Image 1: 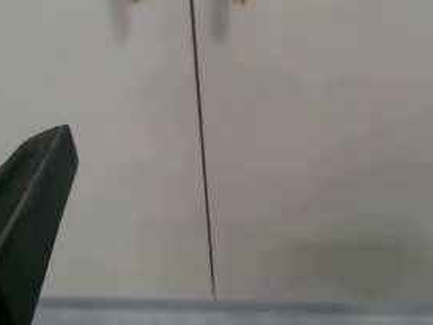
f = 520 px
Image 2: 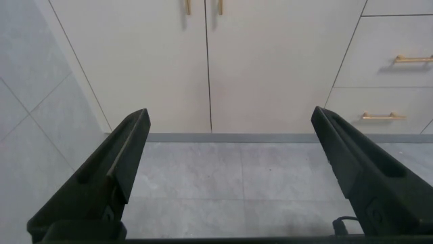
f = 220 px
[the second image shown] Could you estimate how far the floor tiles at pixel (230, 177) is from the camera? 89.9 centimetres.
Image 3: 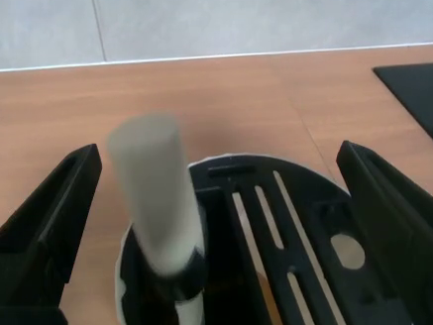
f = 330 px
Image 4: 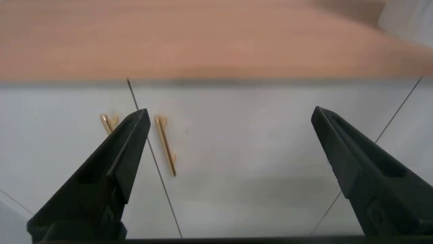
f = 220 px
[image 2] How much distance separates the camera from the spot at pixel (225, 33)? 61.8 centimetres.
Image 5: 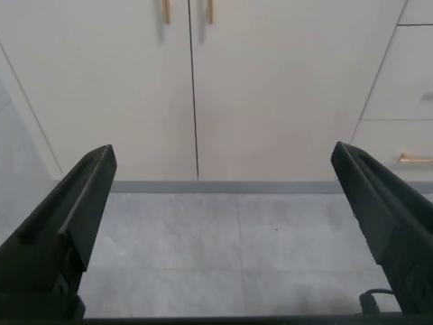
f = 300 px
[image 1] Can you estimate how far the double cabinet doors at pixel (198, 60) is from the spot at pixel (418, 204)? 30.0 centimetres.
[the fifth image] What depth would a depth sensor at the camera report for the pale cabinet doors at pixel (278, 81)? 67.6 centimetres.
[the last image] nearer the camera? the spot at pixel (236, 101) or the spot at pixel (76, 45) The spot at pixel (76, 45).
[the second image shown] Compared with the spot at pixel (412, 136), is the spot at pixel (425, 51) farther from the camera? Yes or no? No.
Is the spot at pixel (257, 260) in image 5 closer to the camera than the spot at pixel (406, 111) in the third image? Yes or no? No.
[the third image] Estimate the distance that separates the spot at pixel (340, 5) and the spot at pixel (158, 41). 36.1 centimetres.
